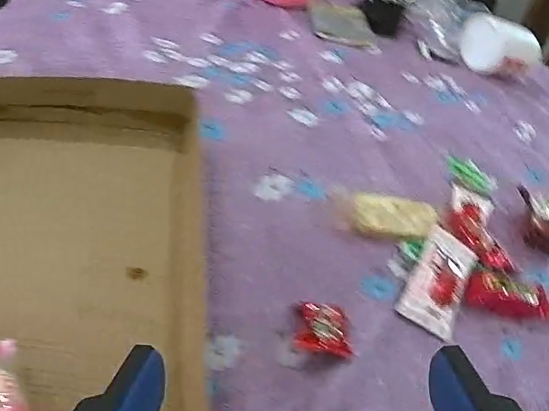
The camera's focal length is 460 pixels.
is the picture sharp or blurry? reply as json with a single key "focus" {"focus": "blurry"}
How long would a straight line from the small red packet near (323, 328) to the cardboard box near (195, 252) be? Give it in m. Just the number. 0.077
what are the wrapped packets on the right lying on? a purple floral cloth
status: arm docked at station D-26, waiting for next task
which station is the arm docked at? the arm is docked at station D-26.
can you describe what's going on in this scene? an open cardboard box sits on the left of a purple floral cloth, with several small wrapped packets in red, white and yellow scattered to its right. a white cup lies on its side near the top right, with a few other items along the back. the dark and blue tips of a gripper poke in at the bottom.
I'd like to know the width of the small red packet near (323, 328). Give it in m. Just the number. 0.029
